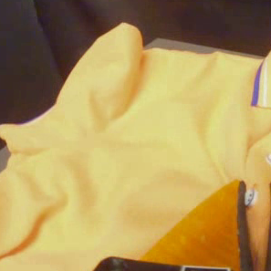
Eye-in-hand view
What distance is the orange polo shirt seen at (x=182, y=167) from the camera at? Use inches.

approximately 6.9 in

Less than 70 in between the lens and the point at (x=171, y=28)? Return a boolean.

true

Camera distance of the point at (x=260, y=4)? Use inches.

approximately 19.3 in

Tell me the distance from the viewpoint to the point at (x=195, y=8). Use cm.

approximately 58.5 cm

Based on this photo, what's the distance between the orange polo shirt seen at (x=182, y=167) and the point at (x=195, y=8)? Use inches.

approximately 21.3 in

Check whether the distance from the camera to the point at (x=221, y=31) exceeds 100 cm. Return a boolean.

false

